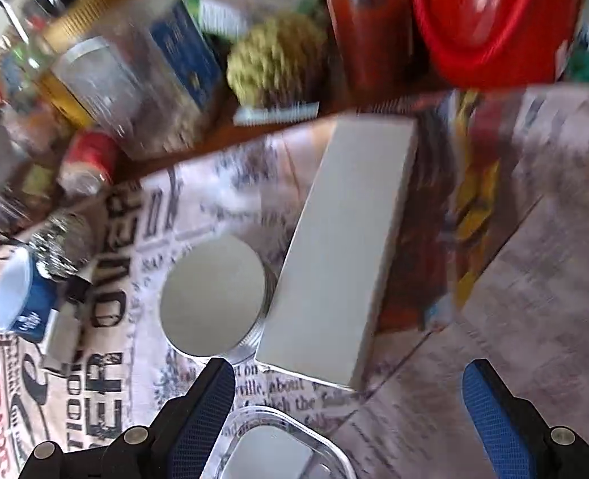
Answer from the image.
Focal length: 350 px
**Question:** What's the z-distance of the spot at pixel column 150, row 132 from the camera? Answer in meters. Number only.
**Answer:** 0.281

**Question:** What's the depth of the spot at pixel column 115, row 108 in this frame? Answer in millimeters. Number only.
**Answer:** 253

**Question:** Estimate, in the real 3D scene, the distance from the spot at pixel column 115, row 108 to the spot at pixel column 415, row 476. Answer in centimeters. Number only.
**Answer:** 32.6

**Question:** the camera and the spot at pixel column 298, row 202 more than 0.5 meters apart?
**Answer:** no

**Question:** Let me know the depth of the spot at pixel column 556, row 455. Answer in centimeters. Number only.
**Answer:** 5.1

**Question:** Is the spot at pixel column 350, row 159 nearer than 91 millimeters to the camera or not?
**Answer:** no

